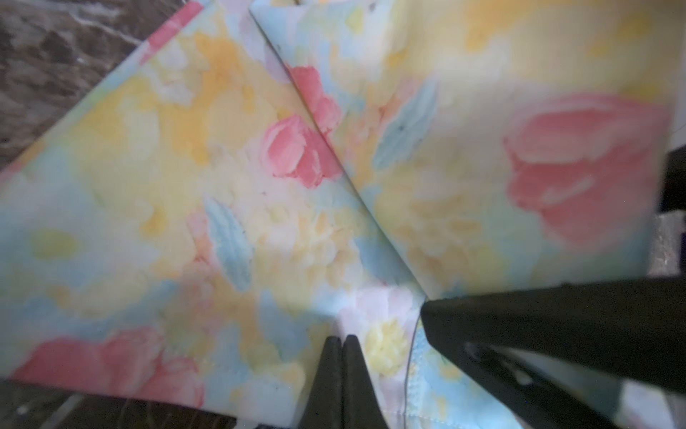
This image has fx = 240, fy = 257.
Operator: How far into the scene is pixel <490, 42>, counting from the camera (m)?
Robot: In this image, the depth of pixel <490, 42> is roughly 0.063 m.
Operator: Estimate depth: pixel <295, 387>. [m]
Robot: The picture puts pixel <295, 387> at a depth of 0.083 m.
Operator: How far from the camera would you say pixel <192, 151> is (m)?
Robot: Relative to the camera, pixel <192, 151> sits at a depth of 0.082 m.
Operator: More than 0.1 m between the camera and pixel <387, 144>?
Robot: Nope.
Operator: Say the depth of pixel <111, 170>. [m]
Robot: The camera depth at pixel <111, 170> is 0.078 m.
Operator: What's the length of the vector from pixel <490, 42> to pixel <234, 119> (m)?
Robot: The actual distance between pixel <490, 42> and pixel <234, 119> is close to 0.083 m.
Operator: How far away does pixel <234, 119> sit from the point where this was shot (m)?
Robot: Looking through the camera, pixel <234, 119> is about 0.088 m away.
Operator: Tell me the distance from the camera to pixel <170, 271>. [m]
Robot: Pixel <170, 271> appears at a camera distance of 0.074 m.
